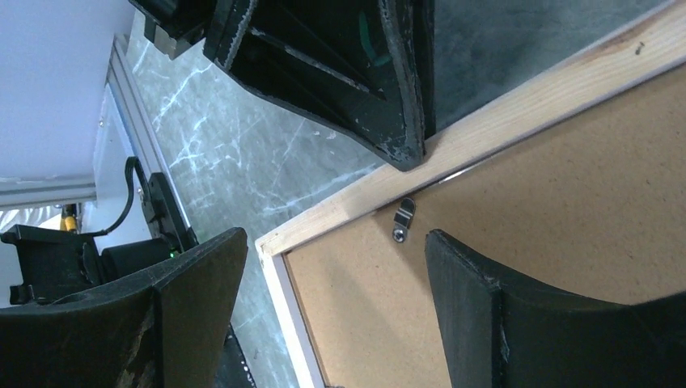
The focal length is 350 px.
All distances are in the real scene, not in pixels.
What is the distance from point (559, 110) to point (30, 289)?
0.328 m

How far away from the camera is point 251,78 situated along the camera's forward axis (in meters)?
0.119

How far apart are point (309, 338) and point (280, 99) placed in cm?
16.1

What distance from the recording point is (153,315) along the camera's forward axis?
7.9 cm

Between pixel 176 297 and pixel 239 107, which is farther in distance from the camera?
pixel 239 107

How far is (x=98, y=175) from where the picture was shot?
0.572m

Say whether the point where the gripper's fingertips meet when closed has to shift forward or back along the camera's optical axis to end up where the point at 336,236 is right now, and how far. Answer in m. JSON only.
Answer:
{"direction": "forward", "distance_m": 0.047}

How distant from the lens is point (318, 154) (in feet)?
0.703

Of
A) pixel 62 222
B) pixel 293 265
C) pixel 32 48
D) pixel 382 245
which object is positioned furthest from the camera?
pixel 62 222

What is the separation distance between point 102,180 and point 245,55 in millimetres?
573

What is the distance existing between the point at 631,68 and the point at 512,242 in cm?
6.6

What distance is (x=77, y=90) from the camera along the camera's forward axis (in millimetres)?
469

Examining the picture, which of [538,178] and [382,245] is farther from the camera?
[382,245]

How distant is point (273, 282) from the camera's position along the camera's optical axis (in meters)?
0.227

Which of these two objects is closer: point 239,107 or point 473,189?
point 473,189

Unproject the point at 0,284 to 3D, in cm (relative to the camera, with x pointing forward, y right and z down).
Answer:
(22.6, -22.7, 6.0)

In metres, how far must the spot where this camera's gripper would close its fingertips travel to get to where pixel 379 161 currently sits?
0.053

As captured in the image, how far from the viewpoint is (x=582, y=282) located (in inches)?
4.65

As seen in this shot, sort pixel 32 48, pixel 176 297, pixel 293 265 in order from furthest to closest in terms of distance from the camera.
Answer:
pixel 32 48 → pixel 293 265 → pixel 176 297

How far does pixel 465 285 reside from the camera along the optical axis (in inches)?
3.86

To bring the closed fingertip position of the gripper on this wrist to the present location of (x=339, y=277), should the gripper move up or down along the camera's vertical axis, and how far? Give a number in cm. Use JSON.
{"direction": "down", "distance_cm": 3.0}

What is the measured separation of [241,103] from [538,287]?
0.239 metres

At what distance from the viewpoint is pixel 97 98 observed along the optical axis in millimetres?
494

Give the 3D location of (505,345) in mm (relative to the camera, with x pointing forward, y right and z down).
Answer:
(74, 33, 33)

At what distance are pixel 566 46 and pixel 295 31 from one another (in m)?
0.094

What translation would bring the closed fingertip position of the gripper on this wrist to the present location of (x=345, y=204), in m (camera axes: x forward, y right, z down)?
(0.026, 0.004, -0.012)

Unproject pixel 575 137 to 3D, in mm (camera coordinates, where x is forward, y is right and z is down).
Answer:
(115, 74, -18)
